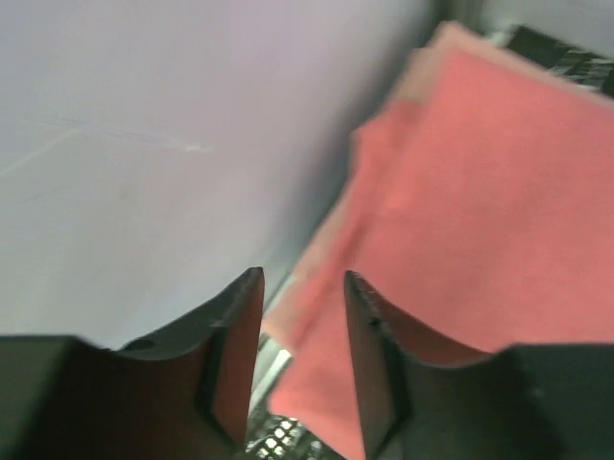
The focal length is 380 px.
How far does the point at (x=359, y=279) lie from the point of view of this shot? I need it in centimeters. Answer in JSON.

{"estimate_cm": 13.7}

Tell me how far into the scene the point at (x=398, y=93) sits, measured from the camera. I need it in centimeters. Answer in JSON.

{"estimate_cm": 23.9}

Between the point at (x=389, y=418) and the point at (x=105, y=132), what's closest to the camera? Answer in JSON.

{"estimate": "point at (x=389, y=418)"}

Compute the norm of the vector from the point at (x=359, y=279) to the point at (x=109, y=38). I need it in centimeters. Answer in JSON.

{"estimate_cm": 10.7}

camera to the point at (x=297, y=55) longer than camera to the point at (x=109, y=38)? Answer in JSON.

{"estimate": true}

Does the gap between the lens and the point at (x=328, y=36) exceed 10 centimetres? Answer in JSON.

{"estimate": true}

